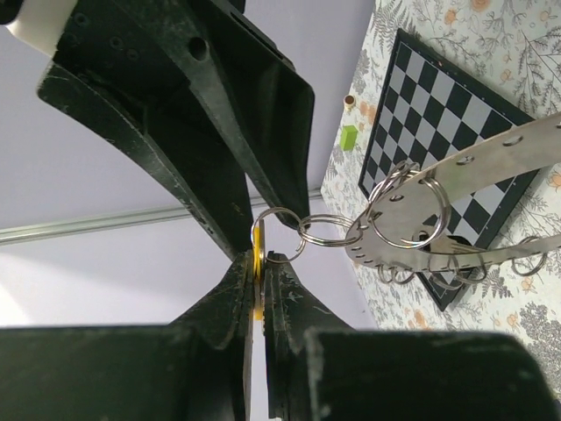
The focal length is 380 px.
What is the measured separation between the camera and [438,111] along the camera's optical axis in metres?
0.53

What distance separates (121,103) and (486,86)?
46.0 cm

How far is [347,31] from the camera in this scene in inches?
28.92

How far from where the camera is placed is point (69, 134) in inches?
29.77

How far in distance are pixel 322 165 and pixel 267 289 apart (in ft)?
3.07

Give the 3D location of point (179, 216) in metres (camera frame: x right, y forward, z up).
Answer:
(-0.275, 1.016, -0.016)

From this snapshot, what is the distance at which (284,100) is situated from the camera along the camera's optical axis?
18.2 centimetres

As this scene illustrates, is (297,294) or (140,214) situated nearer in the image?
(297,294)

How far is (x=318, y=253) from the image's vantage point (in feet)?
3.27

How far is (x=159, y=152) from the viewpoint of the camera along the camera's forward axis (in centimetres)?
15.9

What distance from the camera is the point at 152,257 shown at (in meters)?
0.94

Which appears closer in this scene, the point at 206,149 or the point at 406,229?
the point at 406,229

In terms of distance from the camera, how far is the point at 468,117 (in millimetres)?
479

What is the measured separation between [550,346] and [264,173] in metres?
0.46

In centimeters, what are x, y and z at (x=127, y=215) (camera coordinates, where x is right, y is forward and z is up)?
(-40.3, 98.1, -1.3)

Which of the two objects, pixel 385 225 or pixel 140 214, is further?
pixel 140 214

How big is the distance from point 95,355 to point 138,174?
92.0cm
